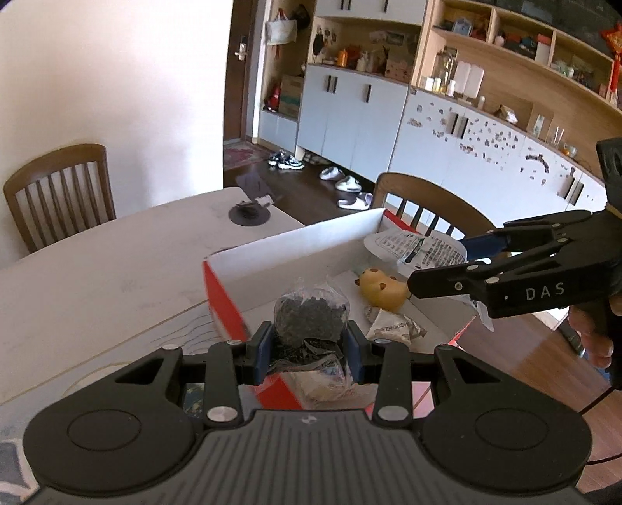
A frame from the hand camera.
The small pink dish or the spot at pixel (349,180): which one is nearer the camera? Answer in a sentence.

This image doesn't seem to have a small pink dish in it.

Where in the image can you see the table?

(97,272)

At which pixel can you see any box, and how far away, in centimeters?

(296,249), 36.7 cm

Please tell me the depth of the yellow animal toy as seen from the camera. Answer in centimeters. Answer in a sentence.

I'd estimate 38.1 cm.

The small crumpled sachet located at (395,328) and the spot at pixel (456,486): distance? Answer in centimeters. Tell me briefly.

Approximately 31.3 cm.

